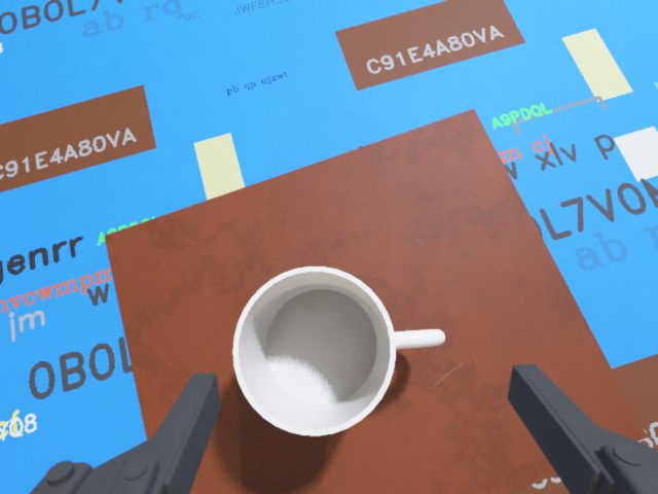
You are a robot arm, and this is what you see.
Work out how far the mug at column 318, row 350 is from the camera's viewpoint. About 28.1cm from the camera.
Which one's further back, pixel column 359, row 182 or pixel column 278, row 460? Pixel column 359, row 182 is the more distant one.
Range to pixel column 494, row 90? Maybe 33.8cm.
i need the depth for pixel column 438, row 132 32.7cm, roughly.
